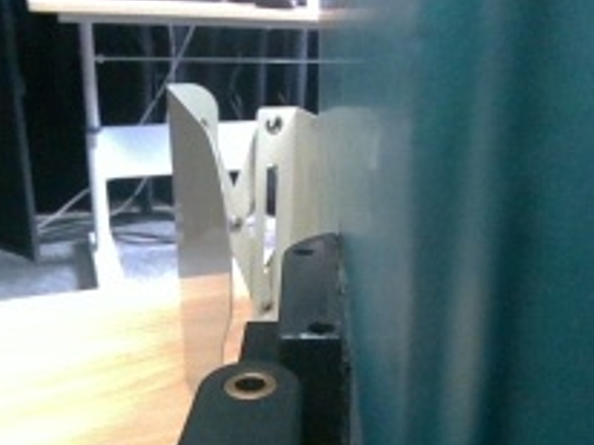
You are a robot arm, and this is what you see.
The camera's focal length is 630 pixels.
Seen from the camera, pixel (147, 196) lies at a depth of 211.9 cm.
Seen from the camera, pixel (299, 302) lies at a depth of 10.0 cm.
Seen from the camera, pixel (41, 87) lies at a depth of 178.5 cm.
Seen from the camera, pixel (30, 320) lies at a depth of 41.9 cm.
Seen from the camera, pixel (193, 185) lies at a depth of 29.1 cm.
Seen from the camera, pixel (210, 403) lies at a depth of 7.5 cm.
